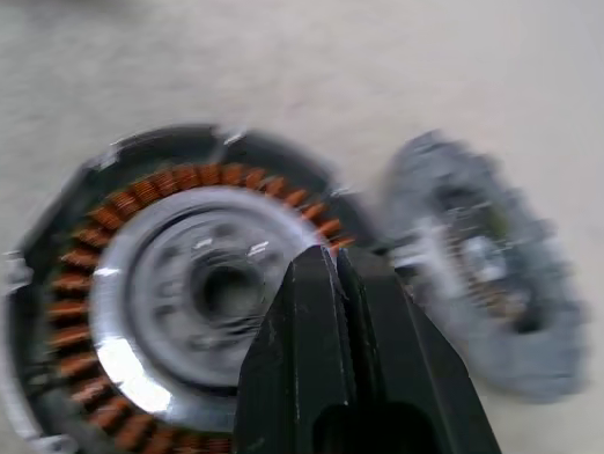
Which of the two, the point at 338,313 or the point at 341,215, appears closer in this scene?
the point at 338,313

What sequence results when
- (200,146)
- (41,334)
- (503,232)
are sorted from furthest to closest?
(503,232) → (200,146) → (41,334)

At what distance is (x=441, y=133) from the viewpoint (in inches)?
7.92

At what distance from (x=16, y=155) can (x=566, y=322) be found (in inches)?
7.08

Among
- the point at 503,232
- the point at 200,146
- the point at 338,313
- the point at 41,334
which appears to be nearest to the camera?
the point at 338,313

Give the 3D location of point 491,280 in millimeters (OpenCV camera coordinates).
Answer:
(60, 17, 149)

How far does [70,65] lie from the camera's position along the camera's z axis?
14.8cm

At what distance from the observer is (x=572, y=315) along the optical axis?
0.520 ft

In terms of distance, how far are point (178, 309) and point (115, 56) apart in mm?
104

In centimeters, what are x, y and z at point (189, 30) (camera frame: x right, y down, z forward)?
(-4.5, -7.8, 17.7)

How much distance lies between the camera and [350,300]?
77mm

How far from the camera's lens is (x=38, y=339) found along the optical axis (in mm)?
92

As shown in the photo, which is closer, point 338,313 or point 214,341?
point 338,313

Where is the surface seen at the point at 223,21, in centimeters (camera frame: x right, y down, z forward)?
(-3.3, -8.6, 18.7)

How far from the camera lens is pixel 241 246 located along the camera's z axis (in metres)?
0.113

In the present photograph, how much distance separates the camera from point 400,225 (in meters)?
0.129

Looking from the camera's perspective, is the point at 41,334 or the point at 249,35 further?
the point at 249,35

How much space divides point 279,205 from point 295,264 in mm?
39

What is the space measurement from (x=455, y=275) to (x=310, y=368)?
8.4 cm

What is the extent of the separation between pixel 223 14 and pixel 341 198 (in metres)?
0.112

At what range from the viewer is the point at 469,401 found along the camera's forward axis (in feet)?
0.205

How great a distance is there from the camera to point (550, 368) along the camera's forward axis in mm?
141

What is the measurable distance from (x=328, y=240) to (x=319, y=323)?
52 mm
